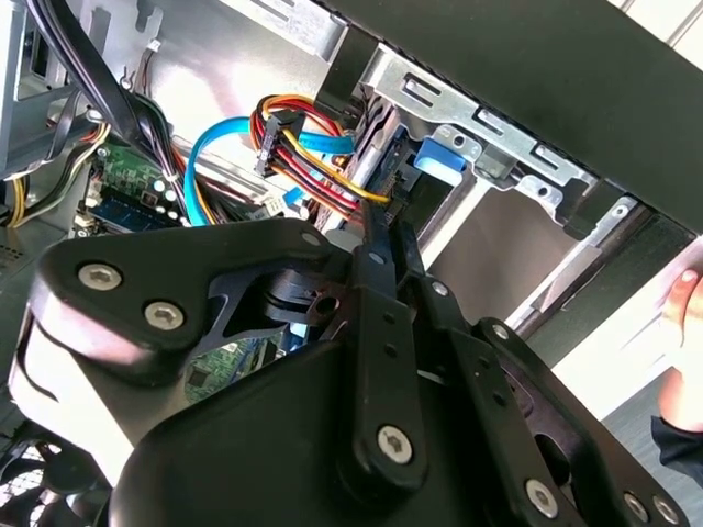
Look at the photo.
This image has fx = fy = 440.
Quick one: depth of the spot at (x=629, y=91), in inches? Roughly 4.7in.
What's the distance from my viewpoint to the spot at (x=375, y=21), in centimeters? Maybe 11.4cm.
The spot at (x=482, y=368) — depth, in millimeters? The spot at (x=482, y=368) sits about 92mm away.
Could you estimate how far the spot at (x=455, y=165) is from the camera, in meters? The depth is 0.145m.
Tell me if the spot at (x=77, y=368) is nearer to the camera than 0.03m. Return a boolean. false
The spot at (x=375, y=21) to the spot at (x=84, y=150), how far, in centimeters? Somewhere around 25.5cm.
